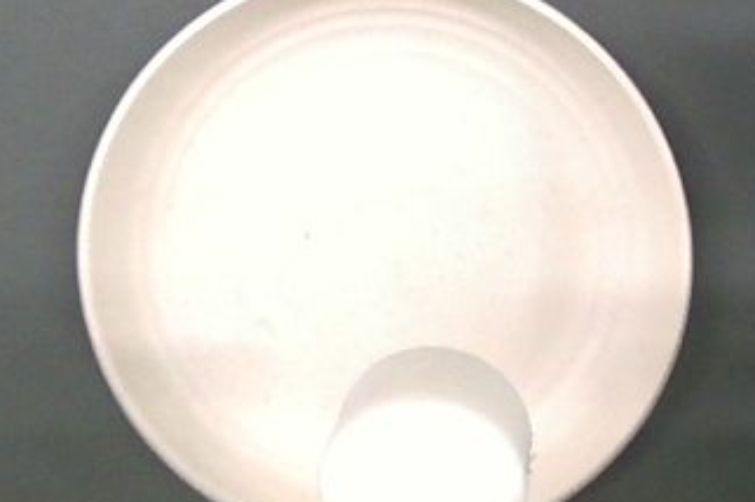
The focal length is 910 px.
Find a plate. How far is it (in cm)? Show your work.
Position in the image: (381, 158)
Edge pixels: (81, 281), (685, 215)
Size in pixels = √((685 − 81)² + (281 − 215)²) = 608 px
Actual size ≈ 19.5 cm
Depth = focal length × actual size ÷ size in pixels = 910 × 19.5 ÷ 608 = 29.2 cm
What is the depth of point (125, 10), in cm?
30.2
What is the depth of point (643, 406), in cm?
30.3
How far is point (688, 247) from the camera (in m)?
0.291
